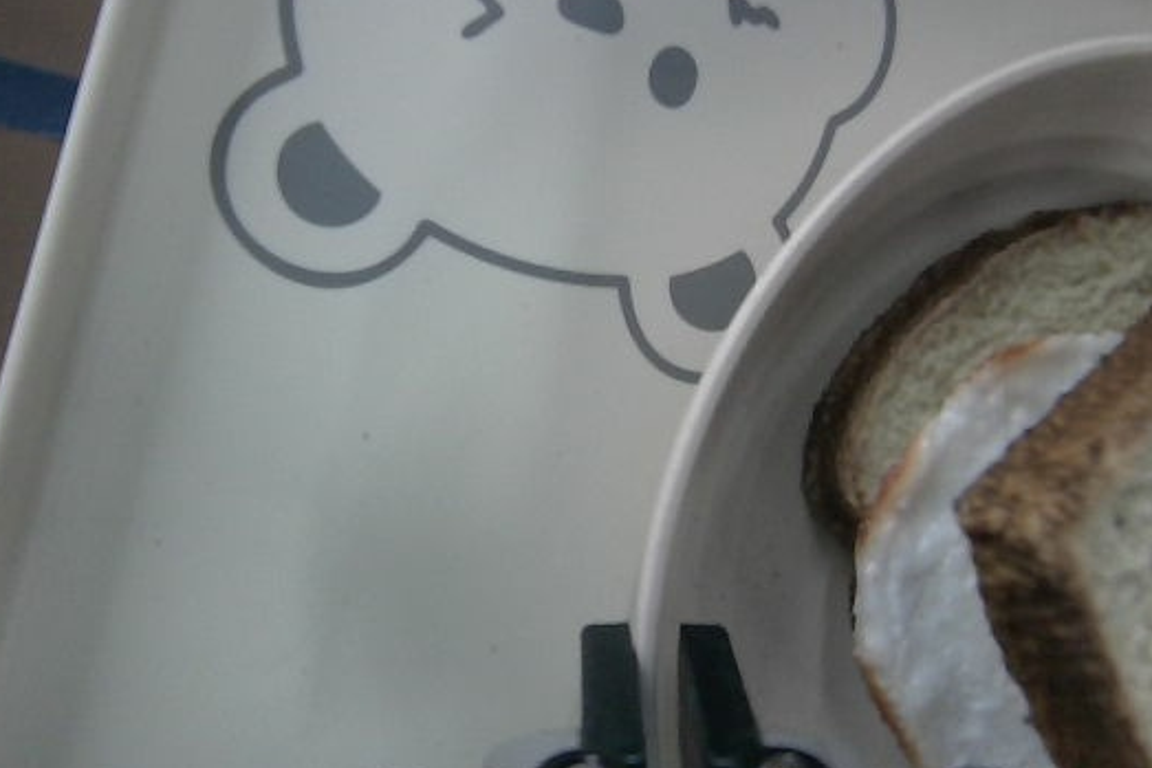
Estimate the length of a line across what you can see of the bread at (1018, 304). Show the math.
True size ≈ 7.7 cm
Edges: (804, 468), (1149, 205)
Apparent size = √((1149 - 804)² + (468 - 205)²) = 434 px
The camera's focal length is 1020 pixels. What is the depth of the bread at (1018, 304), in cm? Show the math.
Distance from the camera = focal length × true size / apparent size = 1020 × 7.7 / 434 = 18.1 cm
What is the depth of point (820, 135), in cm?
19.1
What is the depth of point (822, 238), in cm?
17.7
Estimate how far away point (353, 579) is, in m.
0.170
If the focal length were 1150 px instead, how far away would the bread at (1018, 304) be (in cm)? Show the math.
Distance from the camera = focal length × true size / apparent size = 1150 × 7.7 / 434 = 20.4 cm
